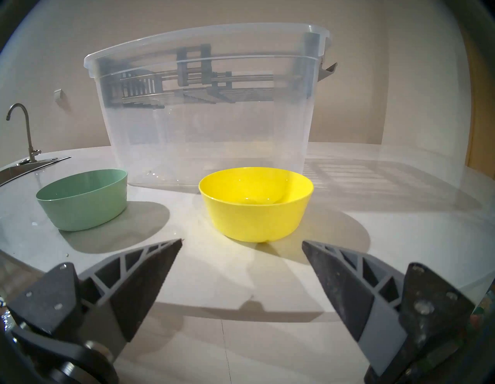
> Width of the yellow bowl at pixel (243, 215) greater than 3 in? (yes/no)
Yes
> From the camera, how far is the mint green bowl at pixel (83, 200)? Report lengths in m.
Approximately 0.175 m
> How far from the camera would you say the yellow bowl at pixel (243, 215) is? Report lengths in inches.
Approximately 6.0 in
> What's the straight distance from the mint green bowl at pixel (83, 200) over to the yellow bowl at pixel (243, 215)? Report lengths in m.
Approximately 0.169 m
